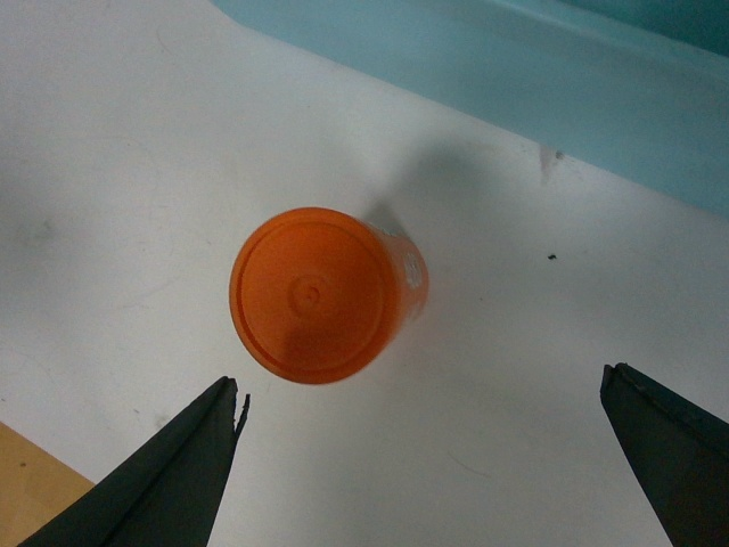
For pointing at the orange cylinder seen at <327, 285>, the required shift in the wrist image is up.
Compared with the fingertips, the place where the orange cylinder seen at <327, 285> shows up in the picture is higher.
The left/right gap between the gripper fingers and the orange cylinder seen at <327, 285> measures 1.7 cm to the left.
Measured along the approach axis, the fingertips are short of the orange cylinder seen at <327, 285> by 2.2 cm.
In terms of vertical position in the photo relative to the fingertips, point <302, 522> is further down.
